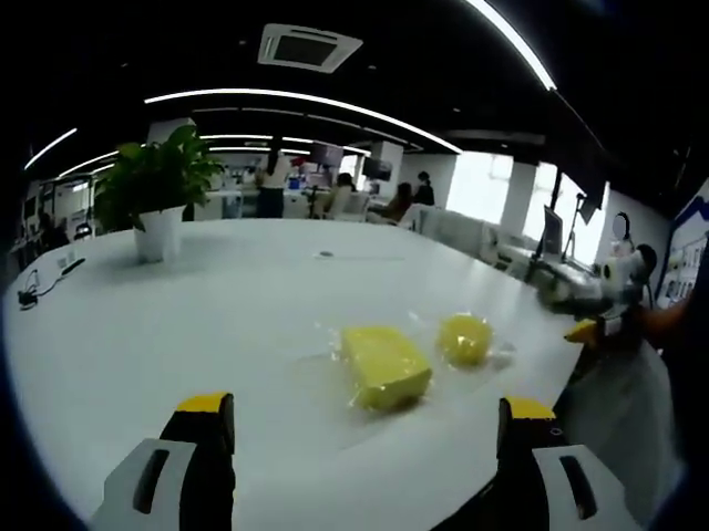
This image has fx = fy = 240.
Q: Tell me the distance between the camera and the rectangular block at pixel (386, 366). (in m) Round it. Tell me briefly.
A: Close to 0.2 m.
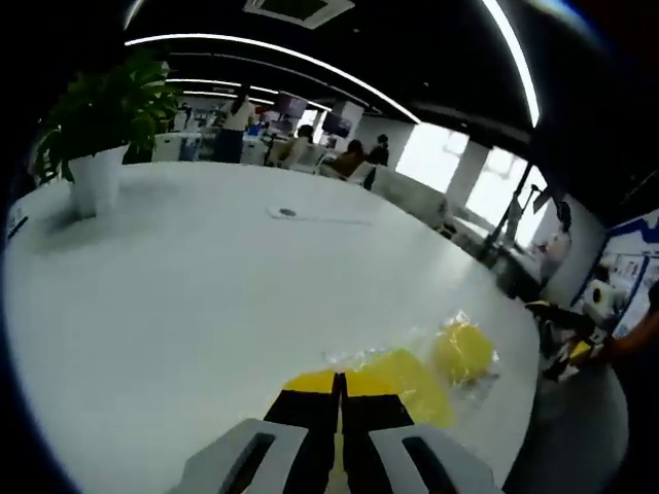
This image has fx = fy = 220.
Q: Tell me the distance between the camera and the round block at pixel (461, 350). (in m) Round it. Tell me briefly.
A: Close to 0.2 m.
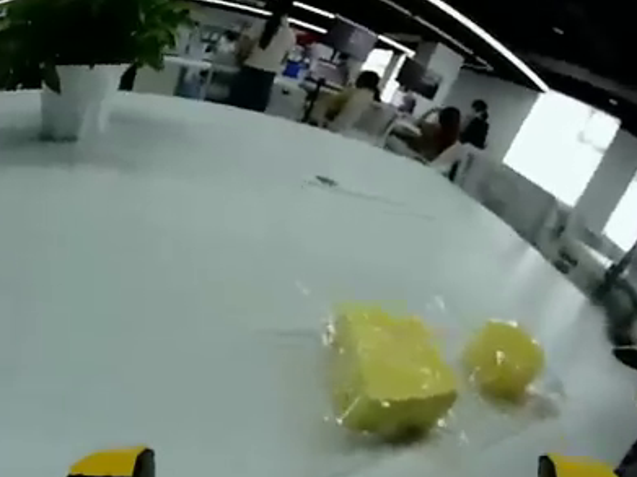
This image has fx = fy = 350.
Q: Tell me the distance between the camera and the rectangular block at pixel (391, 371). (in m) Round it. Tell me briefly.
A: Close to 0.2 m.
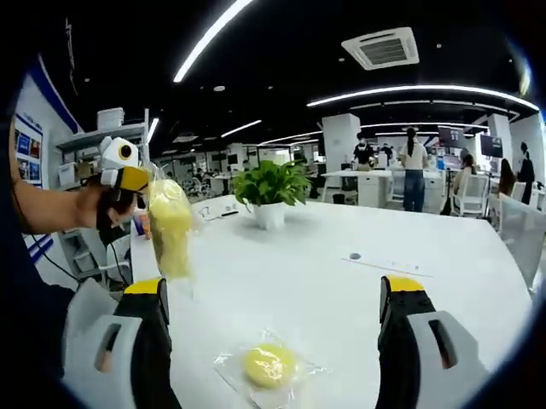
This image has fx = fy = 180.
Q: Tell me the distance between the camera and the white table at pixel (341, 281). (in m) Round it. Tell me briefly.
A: Close to 0.4 m.
